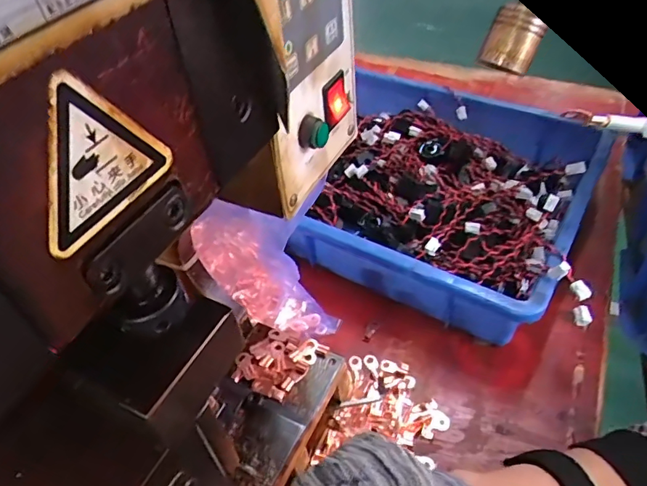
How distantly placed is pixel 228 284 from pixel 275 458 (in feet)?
0.585

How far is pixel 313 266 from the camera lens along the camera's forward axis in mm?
503

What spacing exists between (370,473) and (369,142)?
41.2 cm

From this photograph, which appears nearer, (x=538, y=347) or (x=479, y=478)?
(x=479, y=478)

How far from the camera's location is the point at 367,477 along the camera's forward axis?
0.240m

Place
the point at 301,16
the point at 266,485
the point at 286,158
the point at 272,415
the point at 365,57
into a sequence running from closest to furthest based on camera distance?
the point at 301,16, the point at 286,158, the point at 266,485, the point at 272,415, the point at 365,57

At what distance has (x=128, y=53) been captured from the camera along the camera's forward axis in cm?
13.9

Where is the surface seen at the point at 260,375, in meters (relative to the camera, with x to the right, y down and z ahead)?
(-0.047, 0.098, 0.362)

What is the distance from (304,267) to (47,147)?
389 millimetres

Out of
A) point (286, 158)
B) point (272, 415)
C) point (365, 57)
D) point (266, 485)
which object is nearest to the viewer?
point (286, 158)

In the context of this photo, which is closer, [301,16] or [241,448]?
[301,16]

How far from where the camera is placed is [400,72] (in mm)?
816

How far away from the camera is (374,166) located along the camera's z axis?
0.549 meters

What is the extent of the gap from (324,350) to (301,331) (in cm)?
8.3

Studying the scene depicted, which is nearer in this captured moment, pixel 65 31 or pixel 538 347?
pixel 65 31

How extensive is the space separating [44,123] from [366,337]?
37.0 cm

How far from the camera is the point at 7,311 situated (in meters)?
0.126

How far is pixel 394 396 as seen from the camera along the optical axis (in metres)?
0.407

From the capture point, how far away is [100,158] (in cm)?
13.9

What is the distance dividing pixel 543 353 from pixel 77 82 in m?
0.431

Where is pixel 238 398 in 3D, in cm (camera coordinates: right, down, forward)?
(-6.1, 11.1, 35.1)

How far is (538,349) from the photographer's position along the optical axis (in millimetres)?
440

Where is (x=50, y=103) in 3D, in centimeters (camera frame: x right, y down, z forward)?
(-6.8, -3.5, 12.1)
